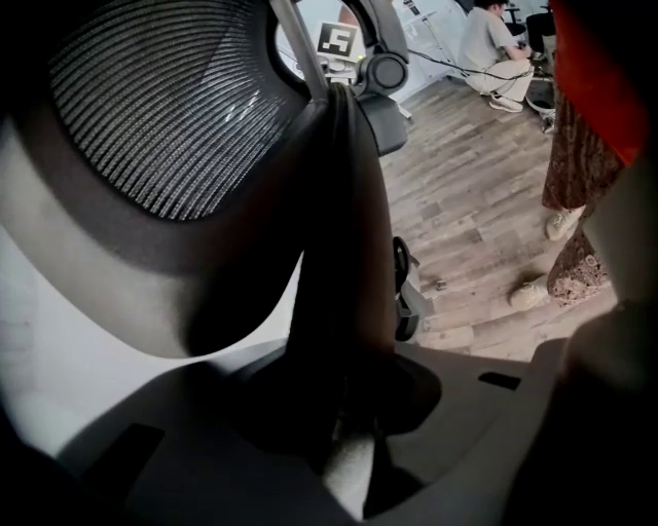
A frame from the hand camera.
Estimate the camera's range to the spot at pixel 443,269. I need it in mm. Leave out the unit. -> 793
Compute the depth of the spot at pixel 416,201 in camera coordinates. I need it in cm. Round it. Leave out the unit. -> 104
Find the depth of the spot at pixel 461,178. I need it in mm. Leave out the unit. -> 806
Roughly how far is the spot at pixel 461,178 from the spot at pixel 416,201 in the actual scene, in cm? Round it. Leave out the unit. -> 37
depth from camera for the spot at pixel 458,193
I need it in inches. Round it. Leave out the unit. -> 32
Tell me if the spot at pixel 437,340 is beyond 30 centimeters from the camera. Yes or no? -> Yes.
